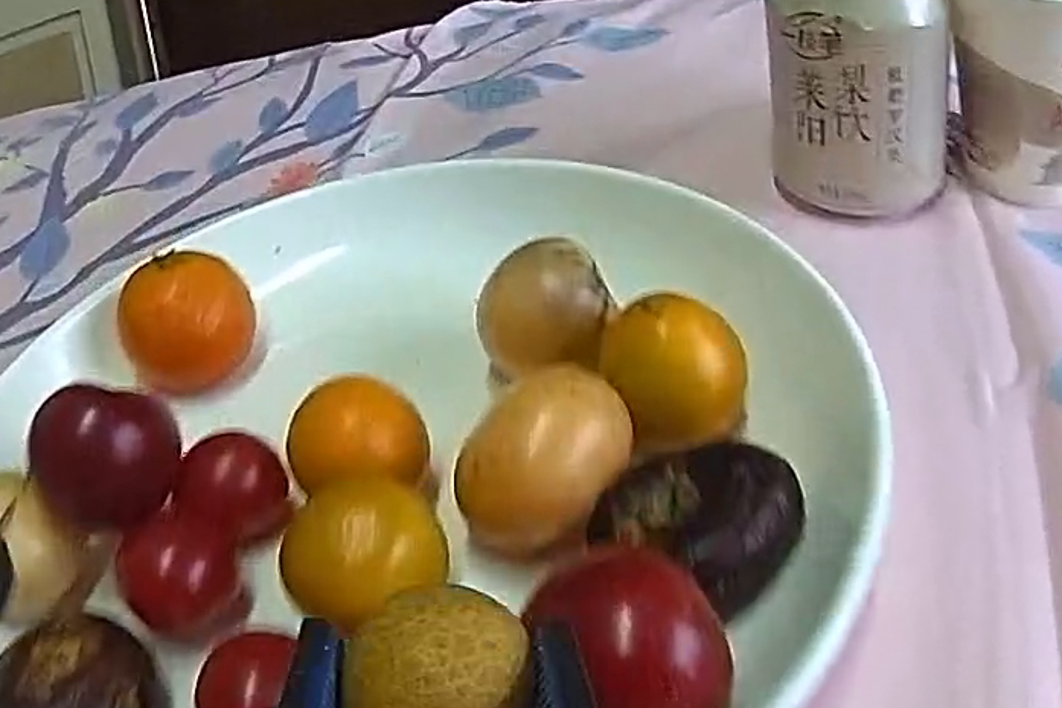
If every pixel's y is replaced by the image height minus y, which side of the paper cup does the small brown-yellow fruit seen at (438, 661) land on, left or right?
Left

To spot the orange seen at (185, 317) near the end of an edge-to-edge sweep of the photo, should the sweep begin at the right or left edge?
Right

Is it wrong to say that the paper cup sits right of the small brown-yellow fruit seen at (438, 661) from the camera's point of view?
No

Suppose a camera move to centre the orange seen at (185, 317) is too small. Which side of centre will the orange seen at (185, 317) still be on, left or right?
Left

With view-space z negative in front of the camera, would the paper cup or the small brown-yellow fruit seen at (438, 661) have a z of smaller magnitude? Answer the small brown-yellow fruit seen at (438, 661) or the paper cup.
The small brown-yellow fruit

